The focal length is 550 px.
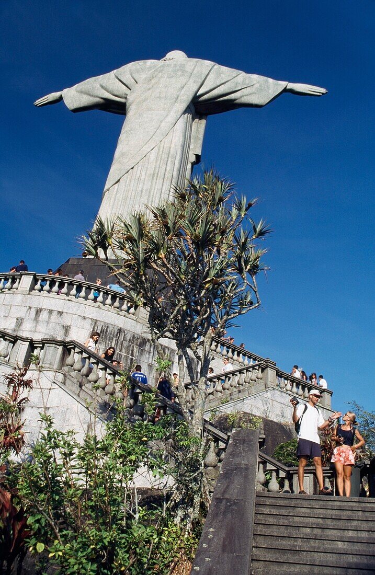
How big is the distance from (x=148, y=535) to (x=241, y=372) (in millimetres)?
11243

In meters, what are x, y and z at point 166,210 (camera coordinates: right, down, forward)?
(-0.41, -1.47, 10.41)

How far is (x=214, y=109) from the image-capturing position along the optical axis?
2650cm

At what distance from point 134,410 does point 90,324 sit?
7.21m

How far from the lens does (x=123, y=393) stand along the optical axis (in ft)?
26.5

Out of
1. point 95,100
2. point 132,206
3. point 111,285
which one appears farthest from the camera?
point 95,100

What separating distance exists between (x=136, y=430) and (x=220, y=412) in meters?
8.88

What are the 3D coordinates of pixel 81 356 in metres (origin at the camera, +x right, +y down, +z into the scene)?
(-2.29, 1.49, 11.84)

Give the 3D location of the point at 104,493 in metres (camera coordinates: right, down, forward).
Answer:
(-0.95, 2.36, 6.25)

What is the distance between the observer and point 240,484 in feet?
22.0

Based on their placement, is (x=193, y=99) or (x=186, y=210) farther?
(x=193, y=99)

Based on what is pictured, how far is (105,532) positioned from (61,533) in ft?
2.00

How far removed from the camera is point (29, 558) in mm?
7062

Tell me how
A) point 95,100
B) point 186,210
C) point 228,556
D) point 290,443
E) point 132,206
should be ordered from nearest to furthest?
point 228,556, point 186,210, point 290,443, point 132,206, point 95,100

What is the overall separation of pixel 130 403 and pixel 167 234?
10.6 feet

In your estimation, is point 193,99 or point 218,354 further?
point 193,99

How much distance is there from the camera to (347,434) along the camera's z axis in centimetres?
847

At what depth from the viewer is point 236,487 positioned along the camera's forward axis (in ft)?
21.8

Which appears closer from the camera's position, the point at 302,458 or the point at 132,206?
the point at 302,458

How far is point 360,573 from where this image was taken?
550cm

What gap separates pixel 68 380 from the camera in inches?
444

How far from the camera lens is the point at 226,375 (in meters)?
16.6

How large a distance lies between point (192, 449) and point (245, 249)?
4264mm
